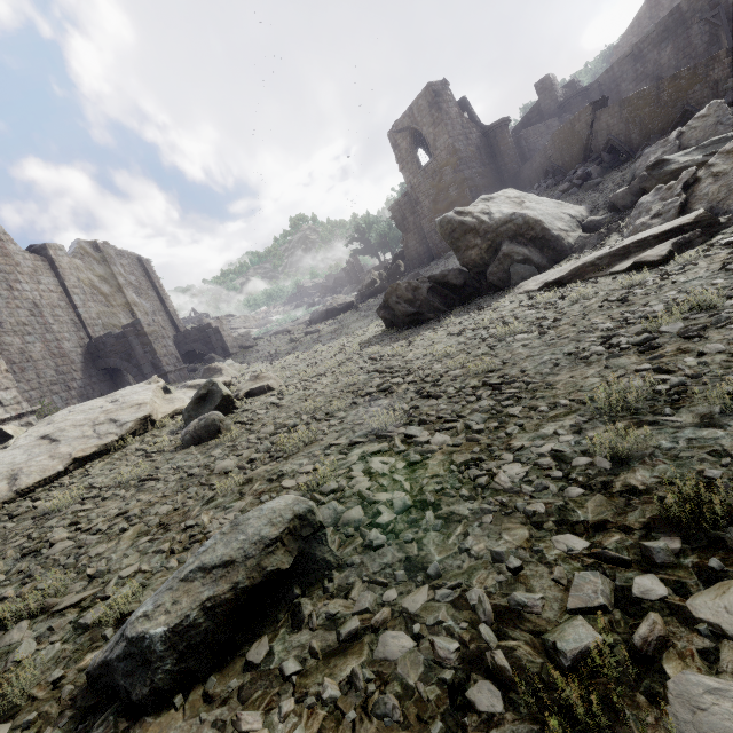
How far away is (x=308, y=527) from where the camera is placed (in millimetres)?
2074

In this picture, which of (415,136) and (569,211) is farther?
(415,136)

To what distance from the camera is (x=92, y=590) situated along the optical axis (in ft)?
8.81

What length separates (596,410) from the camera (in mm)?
2844

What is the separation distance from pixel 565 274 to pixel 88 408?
41.3 ft

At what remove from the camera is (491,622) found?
57.6 inches

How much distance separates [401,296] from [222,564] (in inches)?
486

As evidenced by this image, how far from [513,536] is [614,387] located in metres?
1.63

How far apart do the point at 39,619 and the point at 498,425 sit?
12.2 ft

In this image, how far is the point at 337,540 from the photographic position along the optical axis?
2.31 metres

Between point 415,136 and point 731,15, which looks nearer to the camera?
point 731,15

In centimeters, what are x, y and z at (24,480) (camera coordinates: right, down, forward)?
(-535, 178, 574)

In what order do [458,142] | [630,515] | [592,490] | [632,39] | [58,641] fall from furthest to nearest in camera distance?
[632,39] → [458,142] → [58,641] → [592,490] → [630,515]

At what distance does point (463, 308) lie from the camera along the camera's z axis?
40.3 ft

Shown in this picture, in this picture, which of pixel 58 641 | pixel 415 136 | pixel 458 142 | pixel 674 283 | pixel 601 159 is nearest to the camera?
pixel 58 641

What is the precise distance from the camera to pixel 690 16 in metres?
21.0

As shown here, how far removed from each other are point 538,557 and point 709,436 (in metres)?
1.30

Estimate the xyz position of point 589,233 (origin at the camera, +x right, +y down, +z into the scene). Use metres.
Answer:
(7.99, -4.78, 13.14)

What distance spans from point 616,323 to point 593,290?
289 centimetres

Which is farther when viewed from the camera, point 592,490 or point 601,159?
point 601,159

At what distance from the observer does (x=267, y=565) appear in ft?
6.10

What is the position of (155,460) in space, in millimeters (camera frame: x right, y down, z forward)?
(-3381, 1512, 5863)

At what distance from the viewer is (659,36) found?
2273 cm
